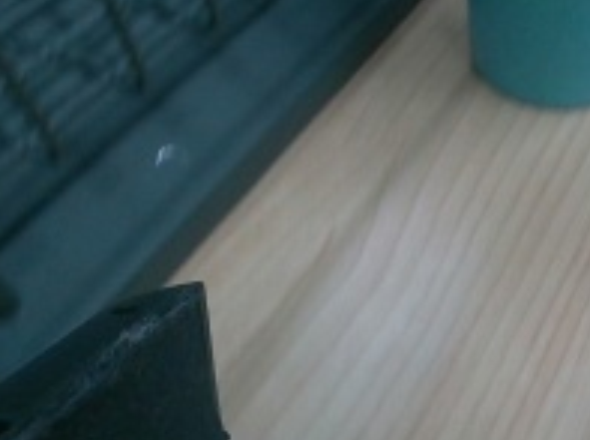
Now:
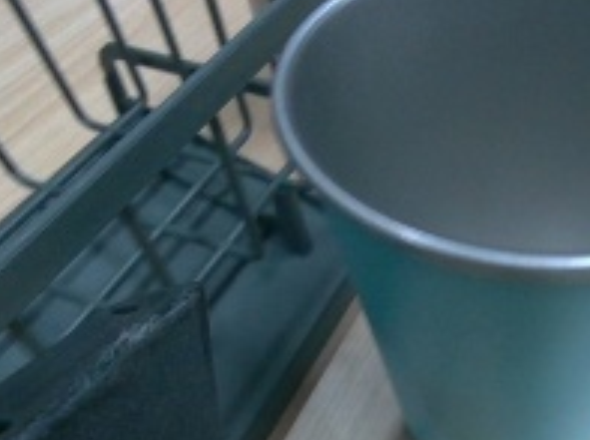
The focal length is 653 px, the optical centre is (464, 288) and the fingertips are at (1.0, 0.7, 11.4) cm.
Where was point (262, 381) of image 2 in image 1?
[363, 13]
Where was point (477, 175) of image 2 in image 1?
out of view
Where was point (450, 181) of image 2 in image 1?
out of view
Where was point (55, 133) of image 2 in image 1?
out of view
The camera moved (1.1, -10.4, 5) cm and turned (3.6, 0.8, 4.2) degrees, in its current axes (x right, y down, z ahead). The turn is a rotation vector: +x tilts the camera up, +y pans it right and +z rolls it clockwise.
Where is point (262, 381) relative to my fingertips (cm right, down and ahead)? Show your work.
Match in image 1: (363, 13)
Lens distortion: small
With the camera's turn undone = (363, 13) rotated by (-3.6, -0.8, -4.2) degrees = (338, 68)
Parallax in y = 68 - 381 = -313 px
Pixels from centre = 68 - 288 = -220 px
Depth = (focal length * move down - pixels from centre * move ahead) / parallax = (653 * (-10.4) - (-220) * 5) / (-313) = (-6791.2 - (-1100)) / (-313) = -5691.2 / (-313) = 18.2 cm
Right of the camera = (x - centre x) * depth / focal length = (262 - 464) * 18.2 / 653 = -5.6 cm
Down from the camera = (y - centre y) * depth / focal length = (381 - 288) * 18.2 / 653 = 2.6 cm
From the fingertips = (right, down, depth) - fingertips = (-5.6, 2.6, 18.2) - (1.0, 0.7, 11.4) = (-6.6, 1.9, 6.8) cm
Is that point where the fingertips would close? no
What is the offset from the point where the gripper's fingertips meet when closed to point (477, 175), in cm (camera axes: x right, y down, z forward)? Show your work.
Match in image 1: out of view, so can't triangulate
Estimated depth: about 16.0 cm
Right of the camera = (x - centre x) * depth / focal length = (477 - 464) * 16.0 / 653 = 0.3 cm
Down from the camera = (y - centre y) * depth / focal length = (175 - 288) * 16.0 / 653 = -2.8 cm
From the fingertips = (right, down, depth) - fingertips = (0.3, -2.8, 16.0) - (1.0, 0.7, 11.4) = (-0.7, -3.5, 4.6) cm
Is that point where the fingertips would close? no
